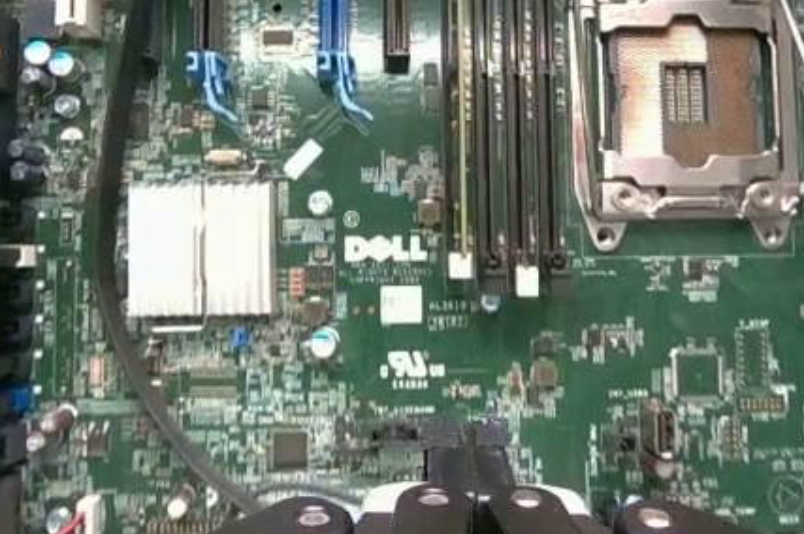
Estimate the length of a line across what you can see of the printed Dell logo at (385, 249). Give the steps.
Actual size ≈ 2.5 cm
Edge pixels: (343, 249), (420, 249)
Size in pixels = 420 − 343 = 77 px
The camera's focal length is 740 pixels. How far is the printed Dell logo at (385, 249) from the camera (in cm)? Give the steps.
Depth = focal length × actual size / size in pixels = 740 × 2.5 / 77 = 24.0 cm
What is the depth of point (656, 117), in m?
0.245
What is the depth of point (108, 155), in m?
0.233
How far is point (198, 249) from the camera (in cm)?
23.1
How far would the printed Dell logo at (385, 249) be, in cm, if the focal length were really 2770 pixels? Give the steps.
Depth = focal length × actual size / size in pixels = 2770 × 2.5 / 77 = 89.9 cm
